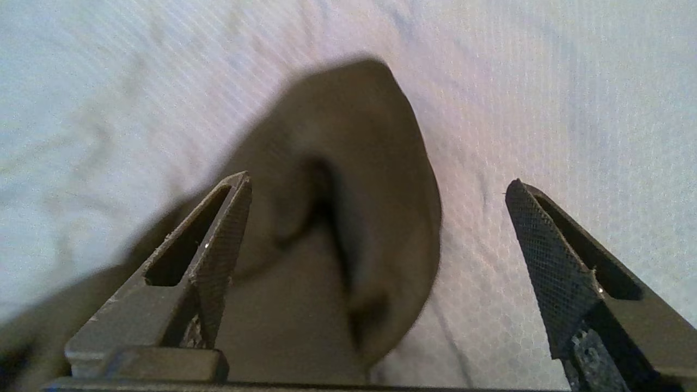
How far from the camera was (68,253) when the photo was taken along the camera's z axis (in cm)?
22.7

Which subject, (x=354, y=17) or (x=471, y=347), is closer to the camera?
(x=471, y=347)

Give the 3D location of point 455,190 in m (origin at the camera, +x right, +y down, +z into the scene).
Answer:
(0.072, -0.004, 0.239)

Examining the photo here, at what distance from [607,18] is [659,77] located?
2.42 inches

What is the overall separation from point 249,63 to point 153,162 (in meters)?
0.102

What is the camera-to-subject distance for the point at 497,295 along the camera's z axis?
218 millimetres

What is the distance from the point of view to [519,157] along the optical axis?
0.246 m

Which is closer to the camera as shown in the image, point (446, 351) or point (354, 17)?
point (446, 351)

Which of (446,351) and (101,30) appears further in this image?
(101,30)

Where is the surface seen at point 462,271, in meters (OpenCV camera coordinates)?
(0.071, 0.047, 0.222)

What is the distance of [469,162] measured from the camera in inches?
9.65

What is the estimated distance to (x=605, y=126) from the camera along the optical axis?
0.252 m

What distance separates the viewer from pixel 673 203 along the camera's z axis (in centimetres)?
23.3

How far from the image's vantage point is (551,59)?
268 millimetres

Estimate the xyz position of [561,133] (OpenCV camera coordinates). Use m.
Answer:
(0.152, -0.046, 0.251)

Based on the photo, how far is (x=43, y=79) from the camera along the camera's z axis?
267 millimetres

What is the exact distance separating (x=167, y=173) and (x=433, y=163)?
187 mm

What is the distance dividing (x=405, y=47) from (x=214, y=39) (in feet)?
0.497

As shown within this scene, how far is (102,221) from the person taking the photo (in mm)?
234

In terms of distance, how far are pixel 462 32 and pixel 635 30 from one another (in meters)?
0.136

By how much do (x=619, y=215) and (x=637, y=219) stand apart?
0.011m
